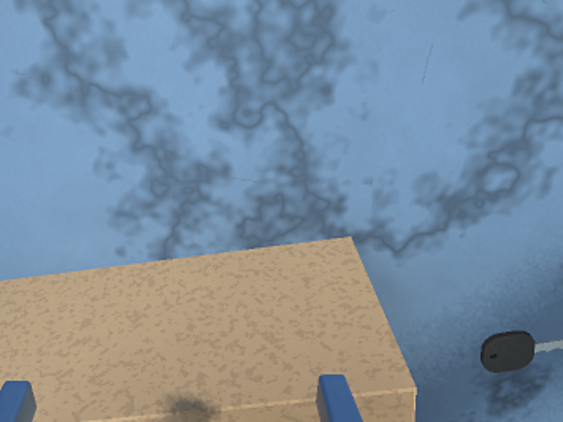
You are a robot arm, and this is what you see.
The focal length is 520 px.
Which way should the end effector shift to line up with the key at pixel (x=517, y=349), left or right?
right

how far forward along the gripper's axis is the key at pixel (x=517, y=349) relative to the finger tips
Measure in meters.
0.111 meters

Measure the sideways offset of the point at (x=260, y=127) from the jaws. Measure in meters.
right: 0.032 meters

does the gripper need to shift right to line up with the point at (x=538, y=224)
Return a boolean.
true

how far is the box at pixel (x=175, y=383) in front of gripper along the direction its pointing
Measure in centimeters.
3.6 centimeters

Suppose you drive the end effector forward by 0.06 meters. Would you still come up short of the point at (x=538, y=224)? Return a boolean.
true

